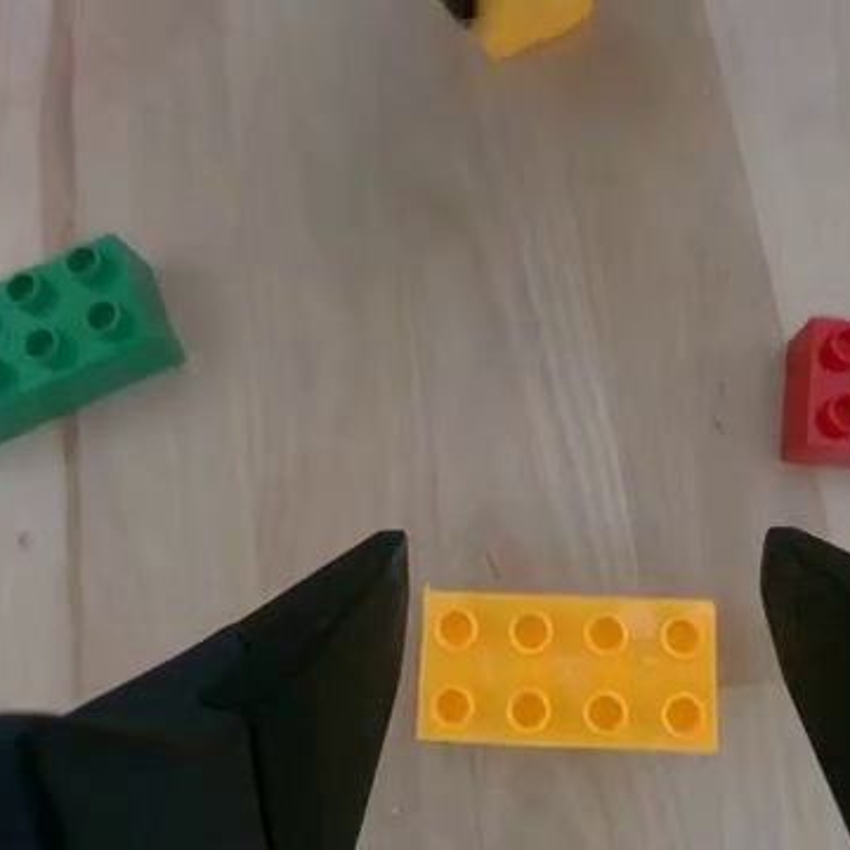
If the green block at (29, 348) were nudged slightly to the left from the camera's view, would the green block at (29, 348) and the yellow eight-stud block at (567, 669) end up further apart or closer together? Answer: Further apart
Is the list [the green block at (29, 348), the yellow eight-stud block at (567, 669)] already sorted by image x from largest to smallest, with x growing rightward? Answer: No
